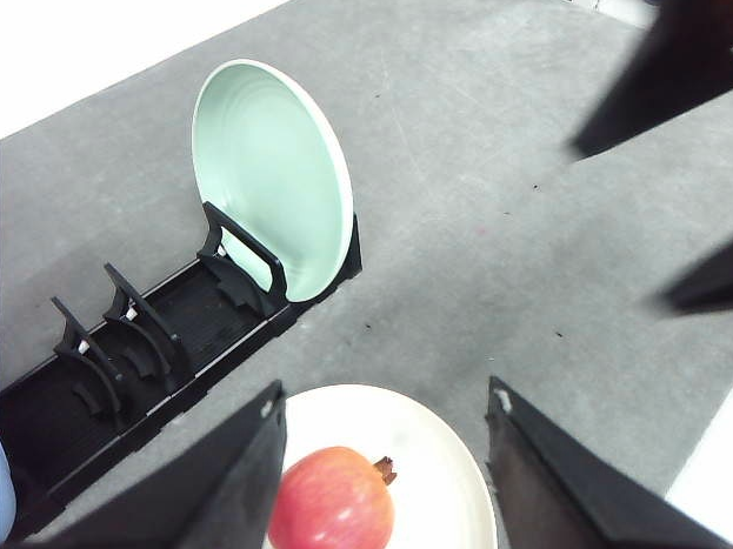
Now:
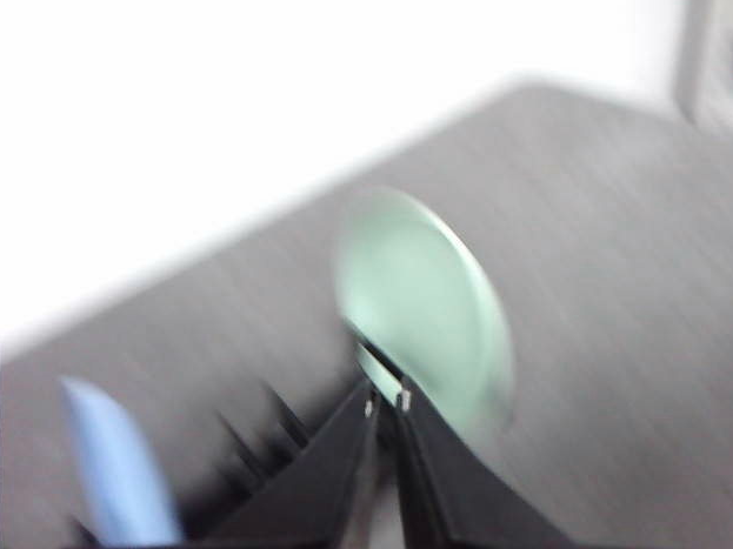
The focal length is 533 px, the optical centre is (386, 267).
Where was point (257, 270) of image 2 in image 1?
[98, 146]
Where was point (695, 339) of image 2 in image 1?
[547, 208]
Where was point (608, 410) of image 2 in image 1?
[465, 276]
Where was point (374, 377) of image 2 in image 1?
[235, 256]
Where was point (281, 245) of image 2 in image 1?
[126, 117]
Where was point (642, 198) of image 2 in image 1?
[511, 71]
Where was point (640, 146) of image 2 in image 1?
[513, 17]
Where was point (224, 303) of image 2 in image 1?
[60, 184]
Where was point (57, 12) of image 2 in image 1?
out of view
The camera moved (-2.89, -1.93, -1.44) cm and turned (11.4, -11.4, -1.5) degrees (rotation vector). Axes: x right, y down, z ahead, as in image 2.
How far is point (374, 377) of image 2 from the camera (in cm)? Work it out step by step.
In image 1: (235, 256)
Lens distortion: small
With the camera's turn undone = (235, 256) rotated by (-11.4, 11.4, 1.5) degrees = (343, 359)
Disparity in x = 343 - 374 = -31 px
Pixels from centre = 343 - 386 = -43 px
Depth = (focal length * move right - pixels from centre * move ahead) / disparity = (533 * (-2.89) - (-43) * (-1.44)) / (-31) = (-1540.37 - 61.92) / (-31) = -1602.29 / (-31) = 51.7 cm
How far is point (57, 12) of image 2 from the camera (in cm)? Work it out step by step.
In image 1: out of view, so can't triangulate
Depth ≈ 56.4 cm
